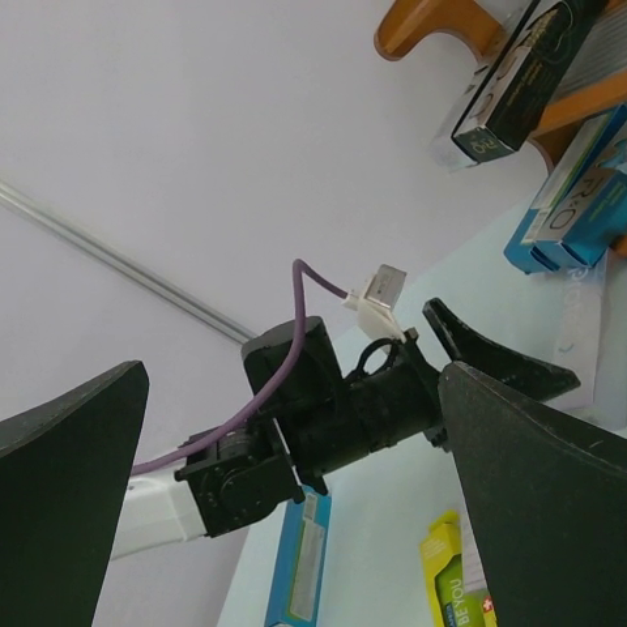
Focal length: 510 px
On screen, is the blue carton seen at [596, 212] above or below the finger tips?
The blue carton seen at [596, 212] appears above the finger tips in the image.
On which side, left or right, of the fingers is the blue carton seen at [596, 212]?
Right, I think.
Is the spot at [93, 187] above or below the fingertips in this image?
The spot at [93, 187] appears above the fingertips in the image.
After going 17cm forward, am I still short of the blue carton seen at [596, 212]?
yes
